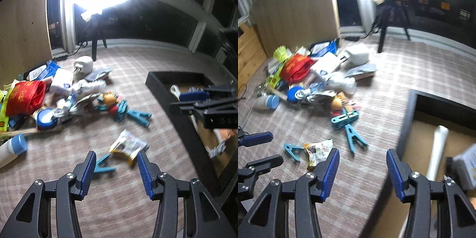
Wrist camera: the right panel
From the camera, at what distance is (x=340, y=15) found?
1.338ft

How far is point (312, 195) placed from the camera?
0.060 m

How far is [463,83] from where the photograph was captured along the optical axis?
237mm

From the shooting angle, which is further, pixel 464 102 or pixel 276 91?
pixel 276 91

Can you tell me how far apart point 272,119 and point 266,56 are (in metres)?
0.590

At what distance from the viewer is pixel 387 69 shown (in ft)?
0.982

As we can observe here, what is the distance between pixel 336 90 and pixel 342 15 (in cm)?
40.7

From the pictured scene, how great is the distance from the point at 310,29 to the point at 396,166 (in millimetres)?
512

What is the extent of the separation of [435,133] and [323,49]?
0.400m

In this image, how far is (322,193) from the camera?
0.063 m

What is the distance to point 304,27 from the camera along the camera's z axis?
362mm

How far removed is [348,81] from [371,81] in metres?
0.056

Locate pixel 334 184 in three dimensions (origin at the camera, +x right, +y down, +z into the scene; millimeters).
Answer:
(-40, 113, 194)

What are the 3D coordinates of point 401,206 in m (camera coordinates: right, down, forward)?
(0.068, 0.138, 0.154)

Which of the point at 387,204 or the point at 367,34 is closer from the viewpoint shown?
the point at 387,204

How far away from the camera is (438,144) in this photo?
0.552 feet

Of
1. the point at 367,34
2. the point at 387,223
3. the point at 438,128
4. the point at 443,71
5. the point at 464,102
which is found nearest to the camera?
the point at 387,223

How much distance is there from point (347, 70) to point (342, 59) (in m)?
0.035

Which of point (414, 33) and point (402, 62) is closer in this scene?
point (402, 62)

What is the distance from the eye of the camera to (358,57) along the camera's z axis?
29.7cm

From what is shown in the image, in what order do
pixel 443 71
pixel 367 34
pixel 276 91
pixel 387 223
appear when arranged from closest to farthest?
pixel 387 223 < pixel 443 71 < pixel 276 91 < pixel 367 34

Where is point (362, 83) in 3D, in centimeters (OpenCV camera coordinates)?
(1.3, -8.4, 28.9)

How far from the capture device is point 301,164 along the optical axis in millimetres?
222
